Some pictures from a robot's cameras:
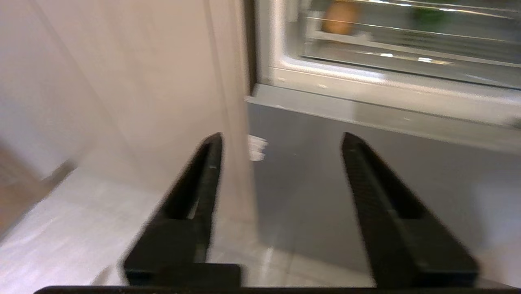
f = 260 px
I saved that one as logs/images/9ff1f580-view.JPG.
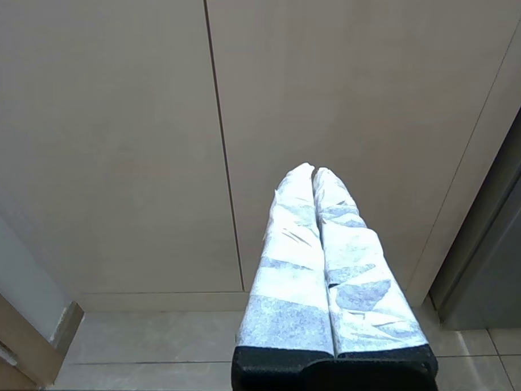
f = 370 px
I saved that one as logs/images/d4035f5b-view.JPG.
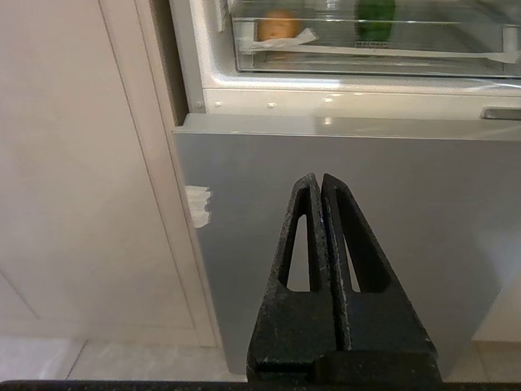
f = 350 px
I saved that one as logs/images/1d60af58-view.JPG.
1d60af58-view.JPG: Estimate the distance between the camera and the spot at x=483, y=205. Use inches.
21.8 inches
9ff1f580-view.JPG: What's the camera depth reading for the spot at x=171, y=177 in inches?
41.0 inches
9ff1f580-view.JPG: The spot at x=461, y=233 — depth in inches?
26.2 inches
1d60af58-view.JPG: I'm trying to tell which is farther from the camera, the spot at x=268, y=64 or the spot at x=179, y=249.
The spot at x=179, y=249
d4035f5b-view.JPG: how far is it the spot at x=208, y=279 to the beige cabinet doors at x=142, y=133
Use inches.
19.3 inches
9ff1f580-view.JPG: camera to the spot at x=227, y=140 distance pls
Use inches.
29.1 inches
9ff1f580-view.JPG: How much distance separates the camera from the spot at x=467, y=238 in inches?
26.4 inches
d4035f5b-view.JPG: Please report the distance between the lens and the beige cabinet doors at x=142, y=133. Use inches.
29.1 inches
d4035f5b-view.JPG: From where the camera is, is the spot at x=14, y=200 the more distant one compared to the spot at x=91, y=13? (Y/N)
Y
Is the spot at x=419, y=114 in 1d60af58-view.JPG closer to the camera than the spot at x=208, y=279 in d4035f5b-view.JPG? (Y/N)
Y
